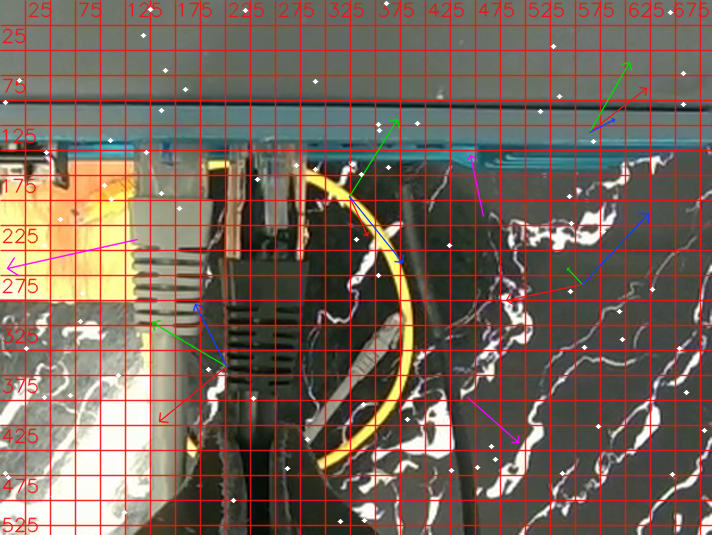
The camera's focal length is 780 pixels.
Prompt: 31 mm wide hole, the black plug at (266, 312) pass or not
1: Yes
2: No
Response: 1

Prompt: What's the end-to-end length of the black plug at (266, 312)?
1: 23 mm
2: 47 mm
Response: 1

